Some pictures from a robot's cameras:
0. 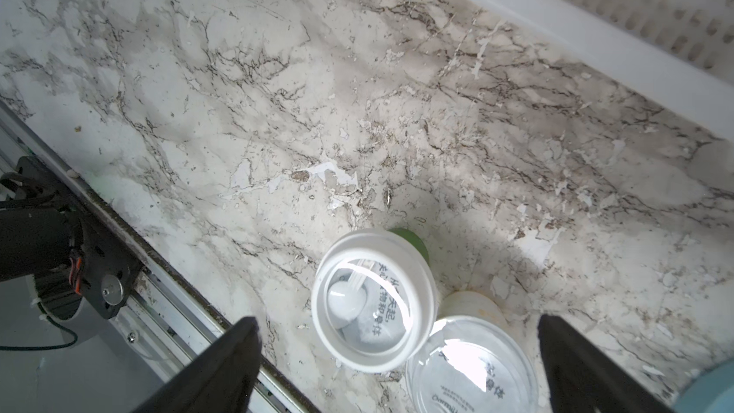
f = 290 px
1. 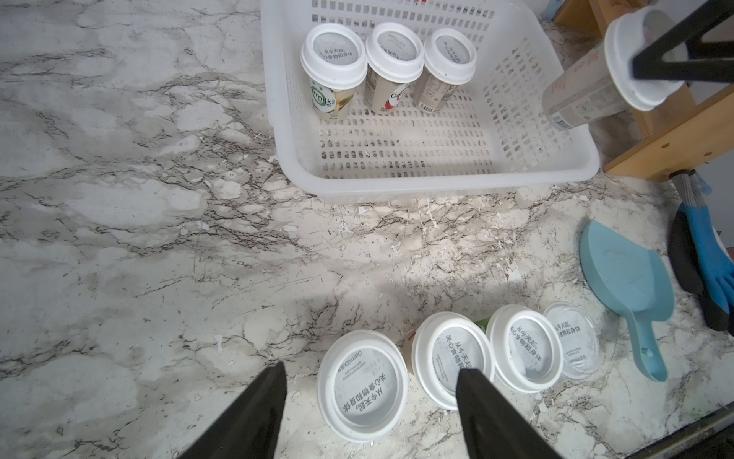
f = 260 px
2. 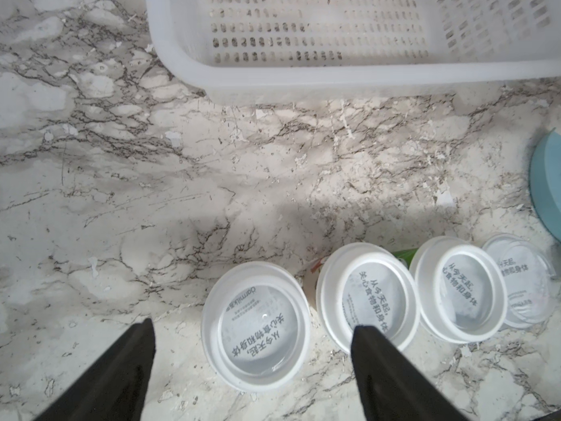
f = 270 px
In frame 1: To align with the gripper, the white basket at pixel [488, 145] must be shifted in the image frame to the left.
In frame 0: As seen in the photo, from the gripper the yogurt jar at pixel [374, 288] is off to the left.
